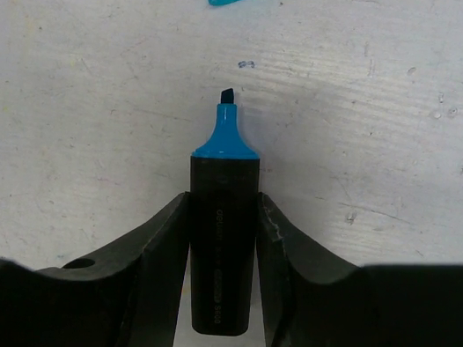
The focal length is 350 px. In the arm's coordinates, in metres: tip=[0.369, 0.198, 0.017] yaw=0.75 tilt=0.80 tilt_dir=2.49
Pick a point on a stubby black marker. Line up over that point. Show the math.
Stubby black marker: pixel (224, 166)
Spot straight below the gripper: (223, 203)
Gap right in the picture: about 0.004 m
Gap up in the picture: about 0.018 m
Picture right, in the arm's axes = (cos(yaw), sin(yaw)) = (cos(0.75), sin(0.75)) = (0.732, 0.682)
Picture up, in the arm's axes = (-sin(yaw), cos(yaw)) = (-0.682, 0.732)
Move = gap right * picture right + gap up * picture up = 0.004 * (0.732, 0.682) + 0.018 * (-0.682, 0.732) = (-0.009, 0.016) m
New position = tip + move = (0.369, 0.198) + (-0.009, 0.016) = (0.360, 0.214) m
Distance to move = sqrt((-0.009)^2 + 0.016^2) = 0.018 m
Already lined up (within 0.02 m)? 0.018 < 0.02, so yes
